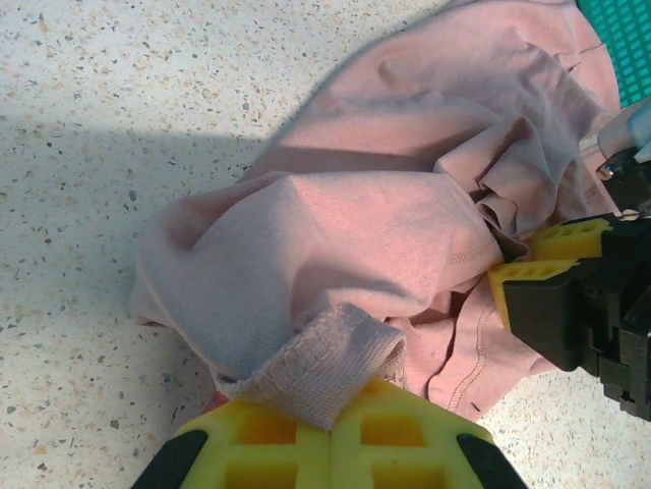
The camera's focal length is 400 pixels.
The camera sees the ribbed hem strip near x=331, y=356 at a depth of 0.073 metres.
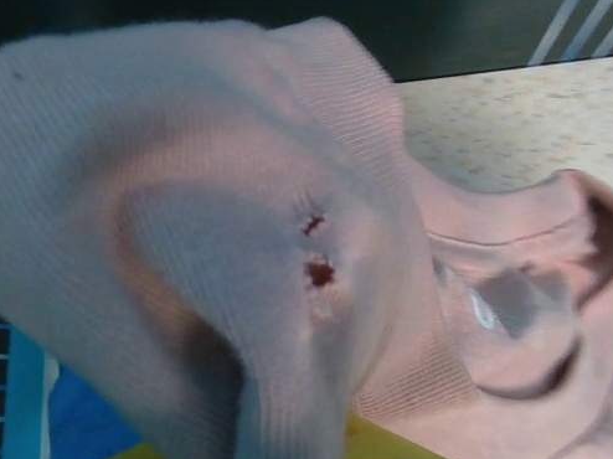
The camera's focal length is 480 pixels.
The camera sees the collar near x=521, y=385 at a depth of 0.229 metres.
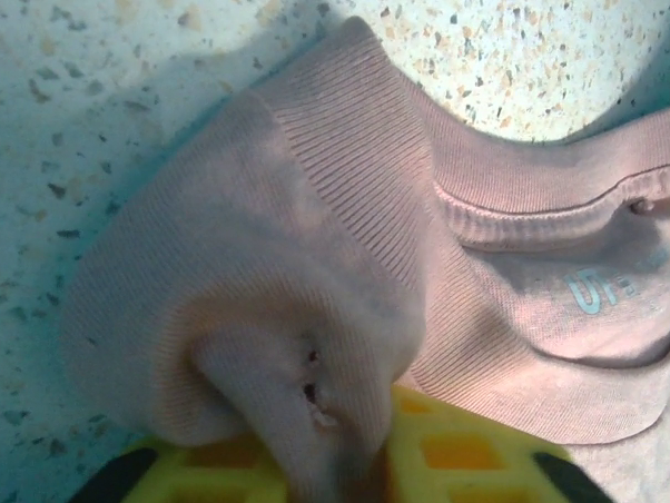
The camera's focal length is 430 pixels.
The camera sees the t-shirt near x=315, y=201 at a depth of 0.073 metres.
